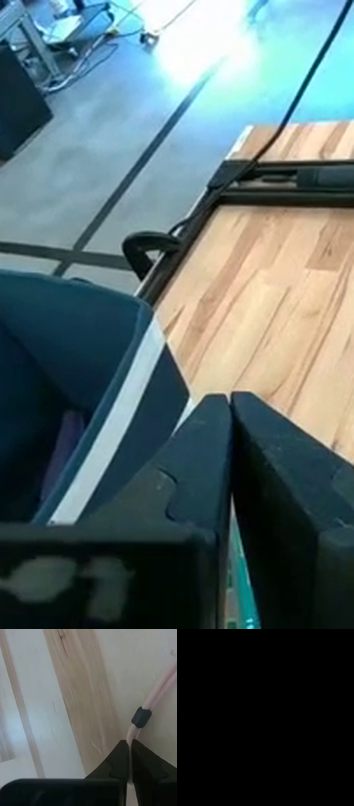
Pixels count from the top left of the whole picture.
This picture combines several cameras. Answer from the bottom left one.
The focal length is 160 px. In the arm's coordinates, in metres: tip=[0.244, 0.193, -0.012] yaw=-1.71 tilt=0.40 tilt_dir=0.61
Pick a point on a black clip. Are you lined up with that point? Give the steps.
Black clip: pixel (142, 717)
Where the gripper would land: (128, 745)
Error right in the image ~ 0.009 m
Error up in the image ~ 0.019 m
Image right, in the arm's axes = (cos(yaw), sin(yaw)) = (cos(-1.71), sin(-1.71)) = (-0.139, -0.990)
Image up, in the arm's axes = (-sin(yaw), cos(yaw)) = (0.990, -0.139)
Move = error right * image right + error up * image up = 0.009 * (-0.139, -0.990) + 0.019 * (0.990, -0.139) = (0.018, -0.012) m
New position = tip + move = (0.244, 0.193) + (0.018, -0.012) = (0.262, 0.181) m
Distance to move = sqrt(0.018**2 + (-0.012)**2) = 0.022 m
Lined up (within 0.02 m)? 0.022 >= 0.02, so no
